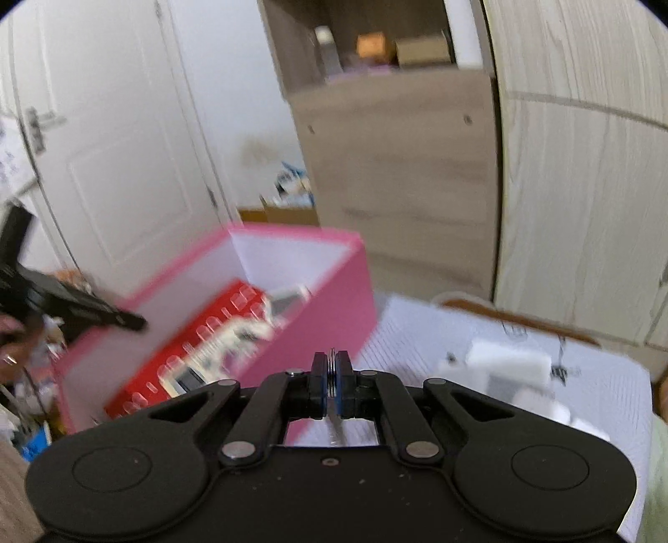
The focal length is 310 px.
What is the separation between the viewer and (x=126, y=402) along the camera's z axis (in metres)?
0.277

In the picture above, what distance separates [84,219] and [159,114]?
59.1 cm

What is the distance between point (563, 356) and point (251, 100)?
4.478 ft

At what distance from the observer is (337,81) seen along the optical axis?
53.6cm

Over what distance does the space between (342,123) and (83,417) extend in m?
0.666

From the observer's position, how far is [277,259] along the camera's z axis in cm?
36.9

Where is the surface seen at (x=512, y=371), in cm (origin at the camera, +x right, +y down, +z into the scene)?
(17.0, 7.5, 24.6)

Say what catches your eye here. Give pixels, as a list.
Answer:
- thin metal ring (333, 372)

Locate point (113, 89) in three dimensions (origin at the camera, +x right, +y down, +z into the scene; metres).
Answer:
(-0.926, -0.863, 0.886)

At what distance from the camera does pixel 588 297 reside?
445 millimetres

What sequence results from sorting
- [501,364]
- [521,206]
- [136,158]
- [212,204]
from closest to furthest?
1. [501,364]
2. [521,206]
3. [136,158]
4. [212,204]

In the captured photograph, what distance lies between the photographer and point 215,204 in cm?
150.8

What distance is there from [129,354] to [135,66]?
1405 millimetres

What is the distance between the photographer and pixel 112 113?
3.045 ft

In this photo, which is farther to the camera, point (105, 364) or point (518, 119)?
point (518, 119)

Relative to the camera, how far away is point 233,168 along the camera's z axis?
56.64 inches

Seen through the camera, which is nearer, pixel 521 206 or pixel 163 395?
pixel 163 395

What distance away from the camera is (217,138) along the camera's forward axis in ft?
4.465
